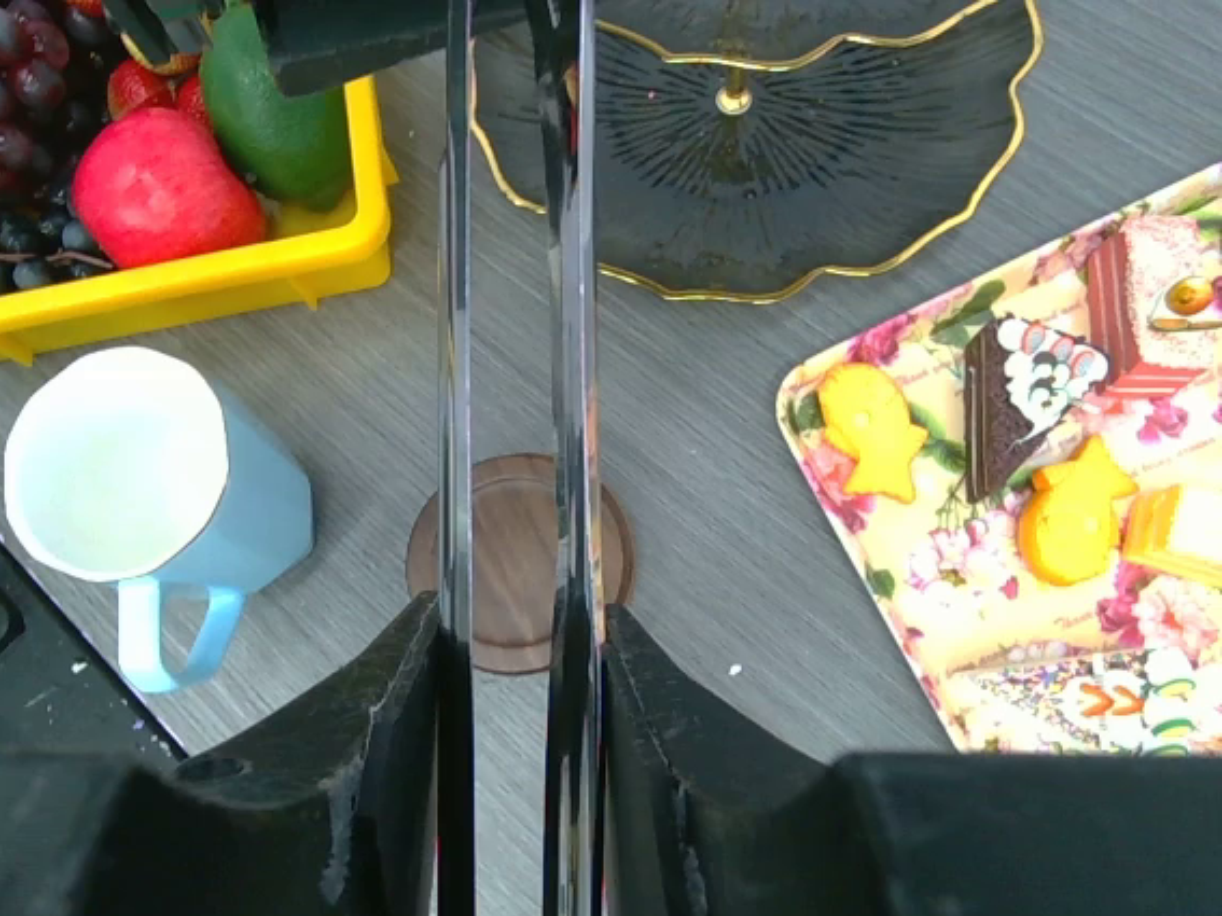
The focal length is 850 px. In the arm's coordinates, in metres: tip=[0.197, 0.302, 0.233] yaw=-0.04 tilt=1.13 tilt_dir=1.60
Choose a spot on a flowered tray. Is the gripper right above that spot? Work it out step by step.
Flowered tray: at (942, 570)
Where the gripper would land: (519, 618)
Offset right in the image ≈ 0.141 m
Offset up in the image ≈ 0.046 m
Image right, in the arm's axes = (cos(yaw), sin(yaw)) = (cos(-0.04), sin(-0.04)) = (0.999, -0.040)
Image up, in the arm's axes = (-sin(yaw), cos(yaw)) = (0.040, 0.999)
Move = offset right × image right + offset up × image up = 0.141 × (0.999, -0.040) + 0.046 × (0.040, 0.999) = (0.143, 0.040) m
Goal = tip + move = (0.197, 0.302) + (0.143, 0.040) = (0.340, 0.342) m
Length of the move = √(0.143² + 0.040²) = 0.148 m
Lined up (within 0.02 m)? 0.148 ≥ 0.02, so no
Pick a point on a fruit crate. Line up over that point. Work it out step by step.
Fruit crate: at (332, 253)
Where the gripper would land: (519, 618)
Offset right in the image ≈ -0.104 m
Offset up in the image ≈ 0.171 m
Image right, in the arm's axes = (cos(yaw), sin(yaw)) = (cos(-0.04), sin(-0.04)) = (0.999, -0.040)
Image up, in the arm's axes = (-sin(yaw), cos(yaw)) = (0.040, 0.999)
Move = offset right × image right + offset up × image up = -0.104 × (0.999, -0.040) + 0.171 × (0.040, 0.999) = (-0.097, 0.175) m
Goal = tip + move = (0.197, 0.302) + (-0.097, 0.175) = (0.100, 0.477) m
Length of the move = √((-0.097)² + 0.175²) = 0.200 m
Already lined up (within 0.02 m)? 0.200 ≥ 0.02, so no
